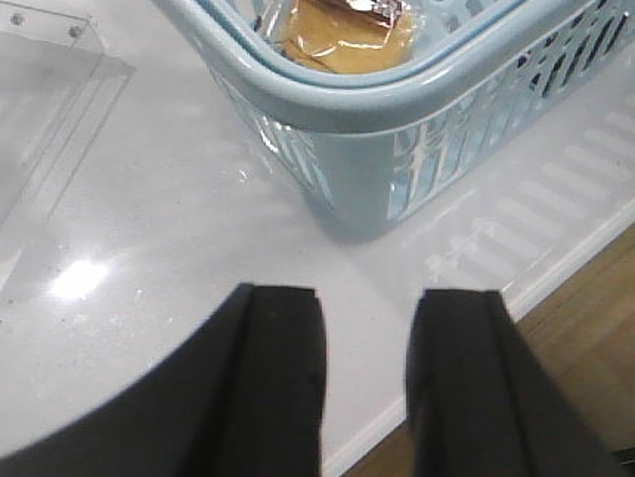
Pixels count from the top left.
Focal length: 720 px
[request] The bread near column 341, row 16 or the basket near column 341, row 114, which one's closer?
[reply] The basket
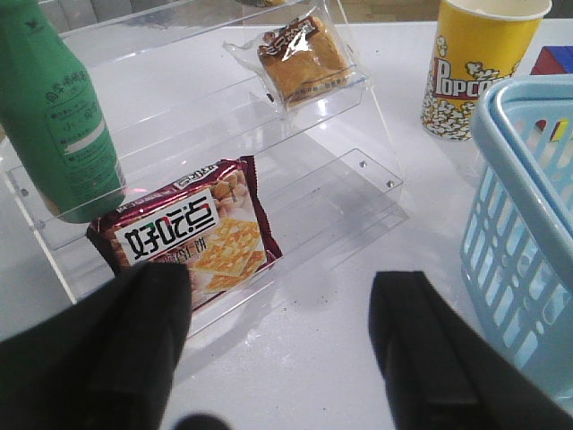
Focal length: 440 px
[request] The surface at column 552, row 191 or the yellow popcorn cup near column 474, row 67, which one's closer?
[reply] The surface at column 552, row 191
